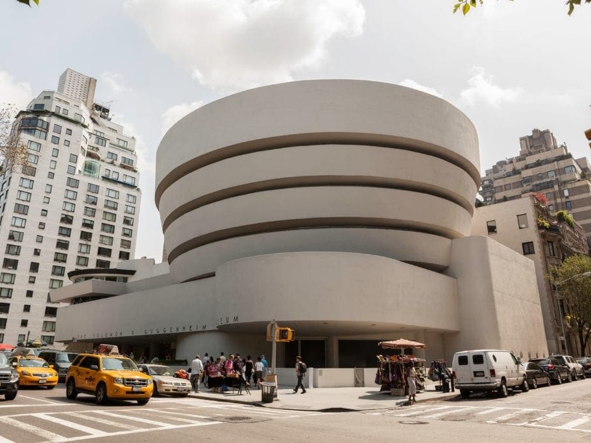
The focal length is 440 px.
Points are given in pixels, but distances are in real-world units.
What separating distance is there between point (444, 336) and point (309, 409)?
23.6 m

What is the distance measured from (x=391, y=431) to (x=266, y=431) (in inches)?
117

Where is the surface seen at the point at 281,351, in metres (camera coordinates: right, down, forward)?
(-1.12, 10.61, 35.49)

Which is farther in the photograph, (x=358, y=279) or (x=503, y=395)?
(x=358, y=279)

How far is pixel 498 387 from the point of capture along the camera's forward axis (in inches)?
758

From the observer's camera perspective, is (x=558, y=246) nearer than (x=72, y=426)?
No

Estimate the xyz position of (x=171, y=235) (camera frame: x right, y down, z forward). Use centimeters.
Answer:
(-1194, 136, 4174)

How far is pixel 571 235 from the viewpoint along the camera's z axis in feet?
209

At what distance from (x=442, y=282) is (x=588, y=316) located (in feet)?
77.2

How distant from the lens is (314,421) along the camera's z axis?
12398 mm

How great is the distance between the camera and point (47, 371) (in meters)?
20.1

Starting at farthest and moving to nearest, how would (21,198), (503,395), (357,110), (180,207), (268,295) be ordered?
(21,198) → (180,207) → (357,110) → (268,295) → (503,395)

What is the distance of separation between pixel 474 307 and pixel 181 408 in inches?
1069

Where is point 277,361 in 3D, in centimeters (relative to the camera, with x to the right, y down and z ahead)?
(-143, 1135, 3532)

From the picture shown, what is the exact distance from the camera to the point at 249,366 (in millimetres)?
24330

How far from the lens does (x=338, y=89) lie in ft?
110

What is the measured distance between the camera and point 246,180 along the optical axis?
34210 millimetres

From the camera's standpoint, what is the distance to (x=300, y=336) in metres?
34.7

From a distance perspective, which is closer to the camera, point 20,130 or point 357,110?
point 20,130

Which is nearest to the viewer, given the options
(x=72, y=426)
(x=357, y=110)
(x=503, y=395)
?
(x=72, y=426)

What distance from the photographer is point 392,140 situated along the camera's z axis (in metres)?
34.2

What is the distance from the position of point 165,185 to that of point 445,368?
30.4 metres

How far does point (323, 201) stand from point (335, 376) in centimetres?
1298
